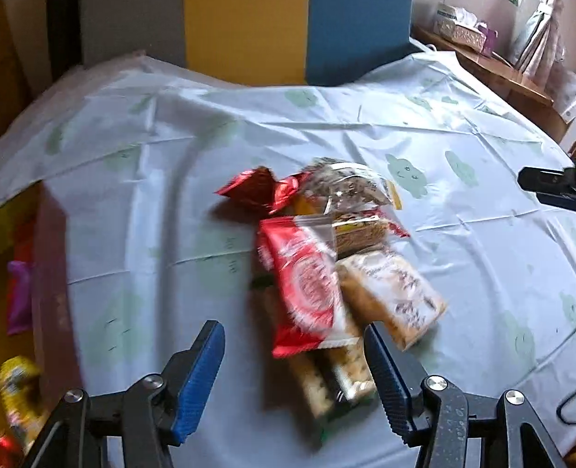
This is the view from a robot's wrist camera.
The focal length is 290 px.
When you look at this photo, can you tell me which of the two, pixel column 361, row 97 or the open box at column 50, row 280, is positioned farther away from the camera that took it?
Pixel column 361, row 97
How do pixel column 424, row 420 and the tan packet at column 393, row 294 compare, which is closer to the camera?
Pixel column 424, row 420
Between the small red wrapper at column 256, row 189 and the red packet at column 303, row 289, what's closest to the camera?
The red packet
